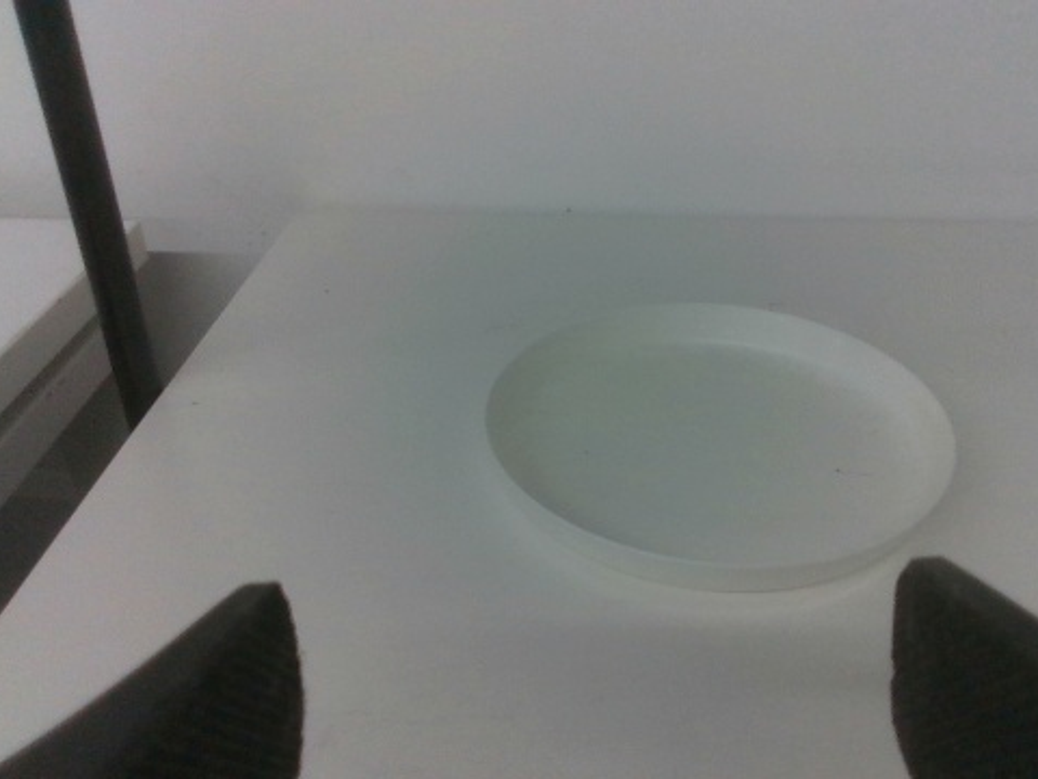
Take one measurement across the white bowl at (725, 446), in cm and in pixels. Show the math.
Physical size ≈ 18.0 cm
Opposite edges: (491, 447), (954, 447)
Size in pixels = 954 - 491 = 463 px
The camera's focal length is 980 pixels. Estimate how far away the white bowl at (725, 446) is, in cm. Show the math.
Distance = focal length × physical size / size in pixels = 980 × 18.0 / 463 = 38.1 cm
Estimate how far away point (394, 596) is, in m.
0.332
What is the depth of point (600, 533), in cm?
35.6
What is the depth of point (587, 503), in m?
0.371
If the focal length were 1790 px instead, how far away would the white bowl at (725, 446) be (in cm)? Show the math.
Distance = focal length × physical size / size in pixels = 1790 × 18.0 / 463 = 69.6 cm
